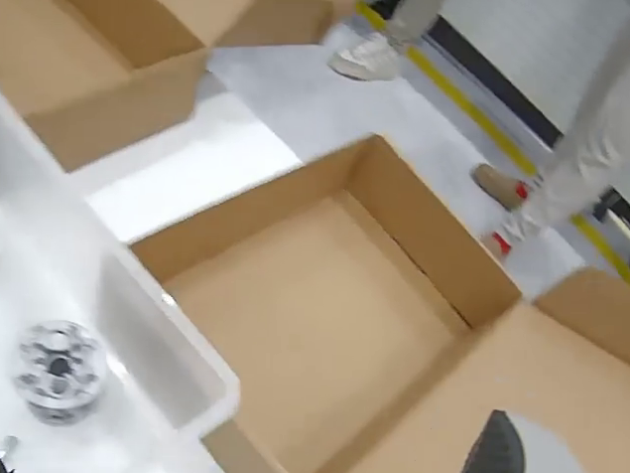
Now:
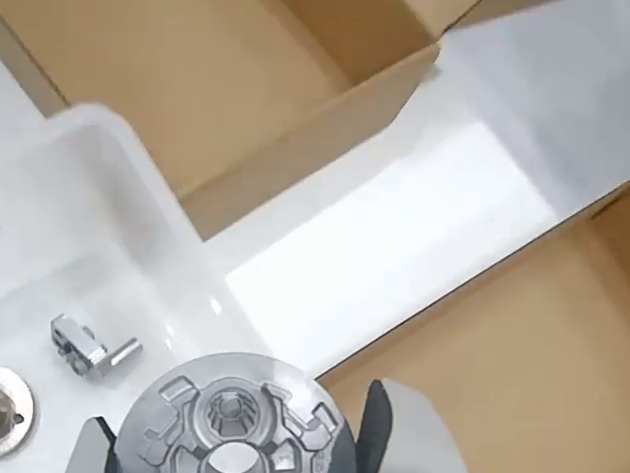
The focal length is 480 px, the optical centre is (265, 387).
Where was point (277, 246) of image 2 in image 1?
[107, 190]
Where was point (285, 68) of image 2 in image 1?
[110, 76]
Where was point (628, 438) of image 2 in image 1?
[395, 327]
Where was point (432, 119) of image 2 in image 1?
[225, 118]
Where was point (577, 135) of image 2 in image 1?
hidden
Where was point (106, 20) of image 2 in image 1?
out of view
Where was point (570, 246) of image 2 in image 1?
[337, 203]
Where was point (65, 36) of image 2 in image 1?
out of view
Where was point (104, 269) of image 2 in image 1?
out of view
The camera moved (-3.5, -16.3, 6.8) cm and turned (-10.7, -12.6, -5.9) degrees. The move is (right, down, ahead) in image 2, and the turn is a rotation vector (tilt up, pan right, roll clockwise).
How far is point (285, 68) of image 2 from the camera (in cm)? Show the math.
In image 1: (110, 76)
Lens distortion: too large to triangulate
Depth by eye ≈ 34.0 cm
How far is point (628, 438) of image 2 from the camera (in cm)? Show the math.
In image 1: (395, 327)
Lens distortion: too large to triangulate
Depth by eye ≈ 34.9 cm
